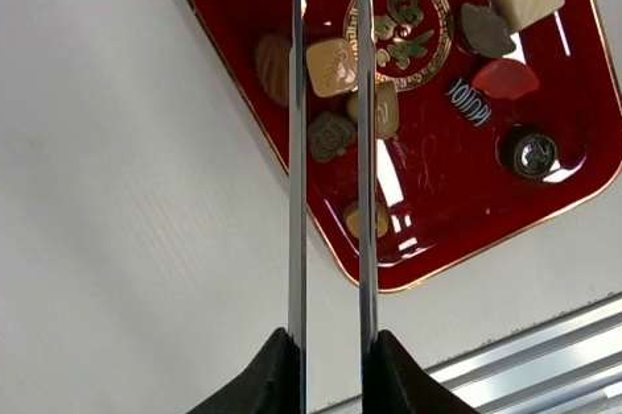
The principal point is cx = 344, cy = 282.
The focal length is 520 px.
Operator: Roughly where is the tan square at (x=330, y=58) relative to the camera, in cm? Use x right, y down, z forward for the axes and give x, y, z.
Robot: (-0.7, -10.7, 24.8)
